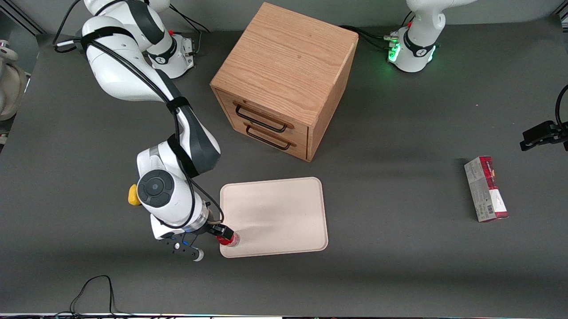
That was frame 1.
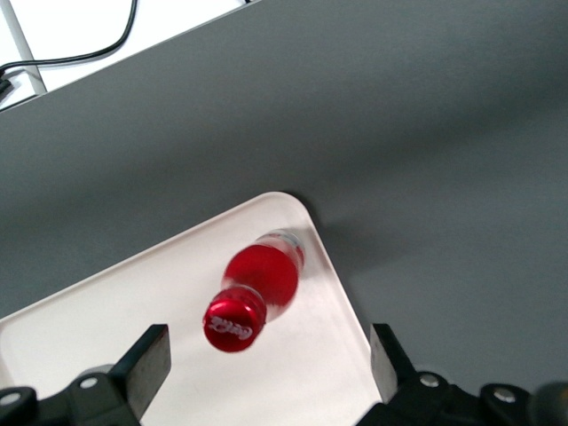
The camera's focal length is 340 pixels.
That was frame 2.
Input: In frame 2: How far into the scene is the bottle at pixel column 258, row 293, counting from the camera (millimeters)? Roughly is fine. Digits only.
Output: 174
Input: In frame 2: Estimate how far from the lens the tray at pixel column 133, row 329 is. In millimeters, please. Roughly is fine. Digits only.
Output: 345
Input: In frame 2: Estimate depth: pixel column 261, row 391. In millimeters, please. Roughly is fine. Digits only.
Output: 340
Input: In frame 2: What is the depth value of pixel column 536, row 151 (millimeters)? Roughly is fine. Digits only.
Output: 316
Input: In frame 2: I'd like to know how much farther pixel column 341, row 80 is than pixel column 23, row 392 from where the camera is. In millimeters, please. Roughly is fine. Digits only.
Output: 231
